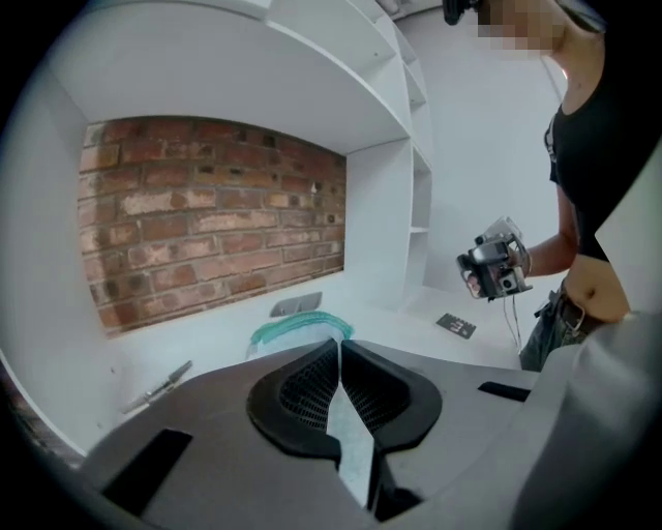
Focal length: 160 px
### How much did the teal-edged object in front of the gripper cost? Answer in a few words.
Can't tell from the photo.

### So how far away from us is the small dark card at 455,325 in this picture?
0.361m

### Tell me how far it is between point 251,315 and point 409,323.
0.409m

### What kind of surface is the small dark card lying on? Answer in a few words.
A white countertop or desk.

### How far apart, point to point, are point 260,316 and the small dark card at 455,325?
0.521m

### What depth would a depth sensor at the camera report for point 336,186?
0.598m

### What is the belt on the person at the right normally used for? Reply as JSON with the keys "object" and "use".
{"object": "belt", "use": "holding up trousers"}

